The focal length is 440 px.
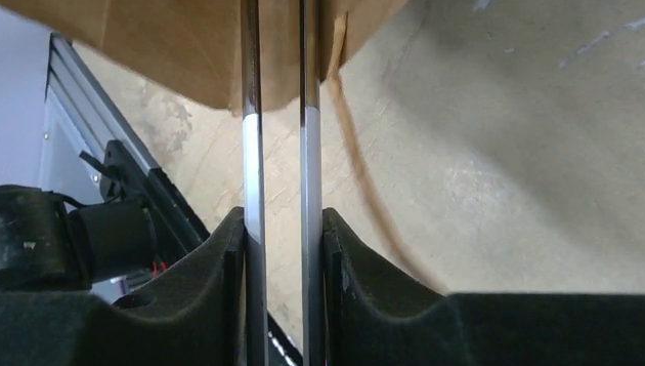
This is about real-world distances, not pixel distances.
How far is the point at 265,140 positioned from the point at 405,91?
10.5cm

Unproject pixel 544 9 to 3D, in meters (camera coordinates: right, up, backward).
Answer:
(0.081, 0.063, -0.165)

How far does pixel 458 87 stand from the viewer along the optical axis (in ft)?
0.626

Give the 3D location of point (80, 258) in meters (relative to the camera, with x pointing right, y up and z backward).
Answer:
(-0.181, -0.057, -0.318)

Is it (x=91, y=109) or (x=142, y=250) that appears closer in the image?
(x=142, y=250)

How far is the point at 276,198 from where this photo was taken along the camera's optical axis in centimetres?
28.0

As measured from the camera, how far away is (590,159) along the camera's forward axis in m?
0.163

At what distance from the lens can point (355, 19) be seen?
124 millimetres

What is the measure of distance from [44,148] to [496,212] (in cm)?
60.1

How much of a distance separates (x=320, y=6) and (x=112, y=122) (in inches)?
14.19

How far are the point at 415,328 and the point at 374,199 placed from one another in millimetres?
185

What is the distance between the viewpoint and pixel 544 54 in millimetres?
167

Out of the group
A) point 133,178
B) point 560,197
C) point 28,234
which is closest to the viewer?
point 560,197

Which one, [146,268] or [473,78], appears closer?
[473,78]

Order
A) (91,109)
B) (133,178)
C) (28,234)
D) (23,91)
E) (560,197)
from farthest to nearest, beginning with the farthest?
(23,91) > (91,109) > (133,178) > (28,234) > (560,197)

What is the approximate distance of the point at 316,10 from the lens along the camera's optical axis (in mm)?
128

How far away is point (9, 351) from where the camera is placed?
0.101 feet

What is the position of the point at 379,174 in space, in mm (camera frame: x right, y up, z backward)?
(28, 4, -225)

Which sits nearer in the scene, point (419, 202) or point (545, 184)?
point (545, 184)

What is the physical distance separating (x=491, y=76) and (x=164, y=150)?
0.905 feet

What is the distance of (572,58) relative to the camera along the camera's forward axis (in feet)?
0.530

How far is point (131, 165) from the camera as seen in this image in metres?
0.395

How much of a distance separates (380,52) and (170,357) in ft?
0.617
